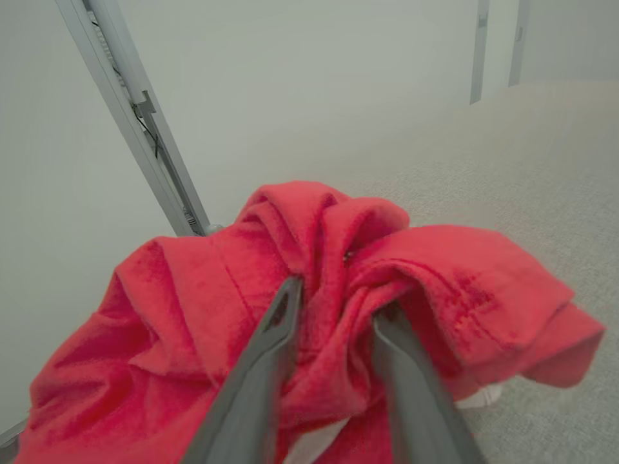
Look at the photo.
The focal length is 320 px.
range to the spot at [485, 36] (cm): 98
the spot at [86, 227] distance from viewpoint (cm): 54
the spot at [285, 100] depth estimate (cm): 68
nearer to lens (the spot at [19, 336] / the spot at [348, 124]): spot at [19, 336]
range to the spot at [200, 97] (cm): 59
